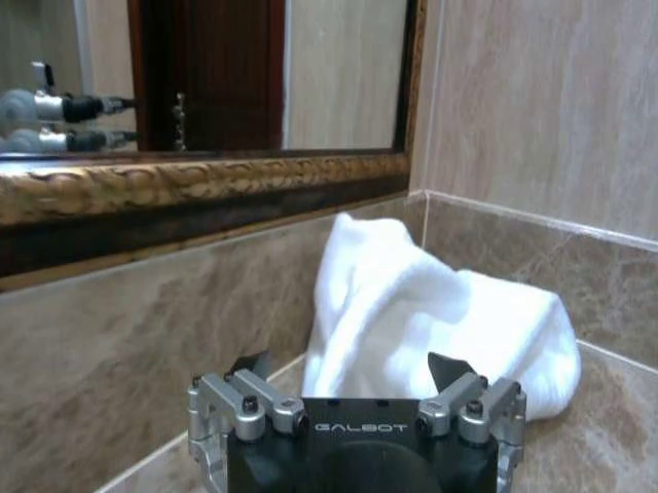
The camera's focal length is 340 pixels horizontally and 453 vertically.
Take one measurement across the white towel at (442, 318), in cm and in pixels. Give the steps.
Real span: about 28.0 cm
Opposite edges: (316, 303), (573, 335)
Apparent span = sqrt((573 - 316)^2 + (335 - 303)^2) = 259 px
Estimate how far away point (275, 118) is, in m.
0.819
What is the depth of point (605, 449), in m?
0.325
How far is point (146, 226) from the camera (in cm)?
22.4
